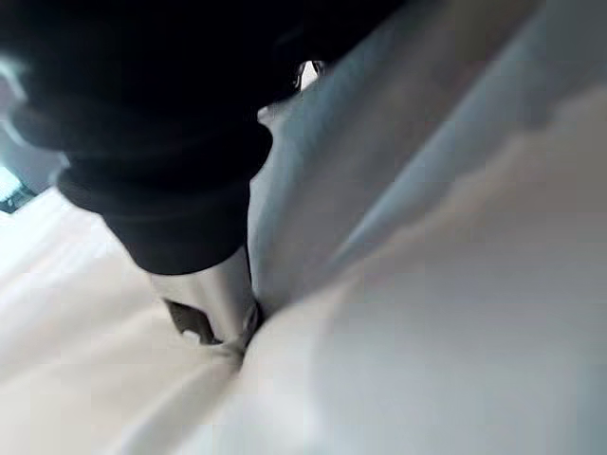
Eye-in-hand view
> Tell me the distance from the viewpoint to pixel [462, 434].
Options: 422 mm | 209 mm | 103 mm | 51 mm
103 mm
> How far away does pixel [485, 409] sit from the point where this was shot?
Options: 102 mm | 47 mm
102 mm
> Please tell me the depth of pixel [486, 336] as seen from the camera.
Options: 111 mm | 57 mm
111 mm
